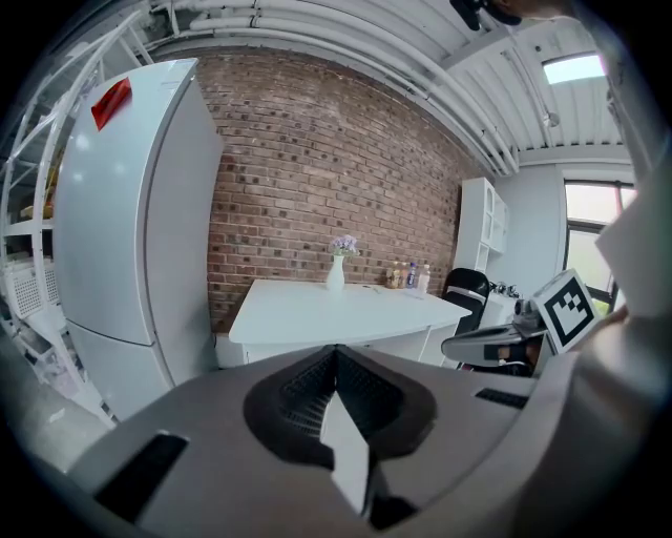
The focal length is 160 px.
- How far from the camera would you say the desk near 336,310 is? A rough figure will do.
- 65 centimeters
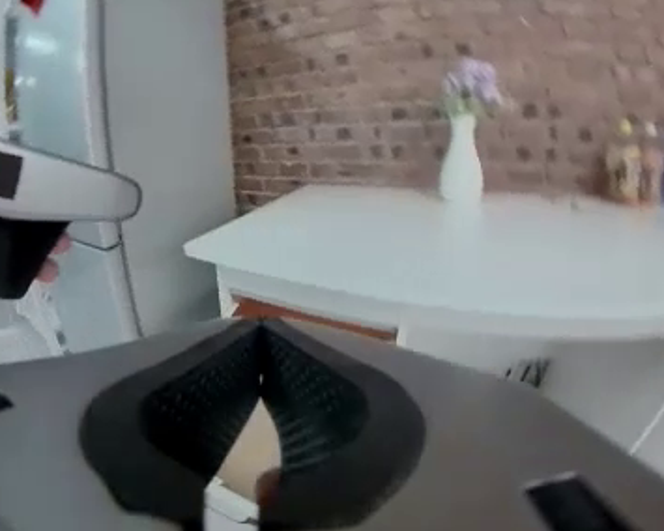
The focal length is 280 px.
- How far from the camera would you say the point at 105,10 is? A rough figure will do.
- 31 centimeters
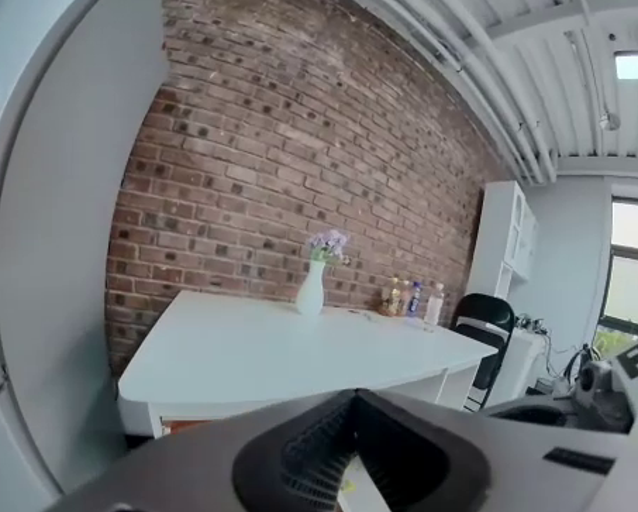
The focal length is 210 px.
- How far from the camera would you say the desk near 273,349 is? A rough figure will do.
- 45 centimeters
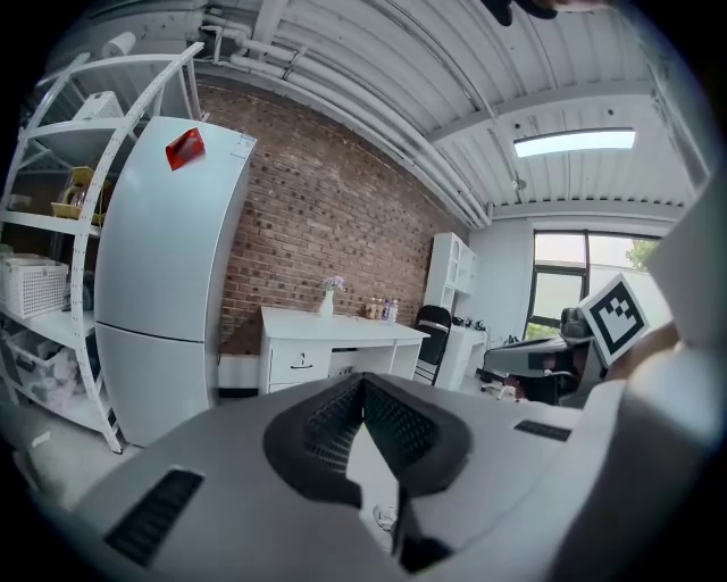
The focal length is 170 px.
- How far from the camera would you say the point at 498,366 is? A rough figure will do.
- 17 centimeters
